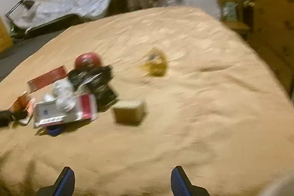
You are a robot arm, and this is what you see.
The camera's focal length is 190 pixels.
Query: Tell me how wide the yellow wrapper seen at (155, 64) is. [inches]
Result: 2.4 in
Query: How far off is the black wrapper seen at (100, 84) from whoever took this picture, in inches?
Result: 16.2 in
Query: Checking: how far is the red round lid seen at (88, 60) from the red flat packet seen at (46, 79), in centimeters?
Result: 17.8 cm
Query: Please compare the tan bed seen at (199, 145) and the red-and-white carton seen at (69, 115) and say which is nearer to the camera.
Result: The tan bed
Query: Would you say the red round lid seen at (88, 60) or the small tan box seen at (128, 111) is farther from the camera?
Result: The red round lid
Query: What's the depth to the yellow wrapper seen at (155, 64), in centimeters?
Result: 45.9 cm
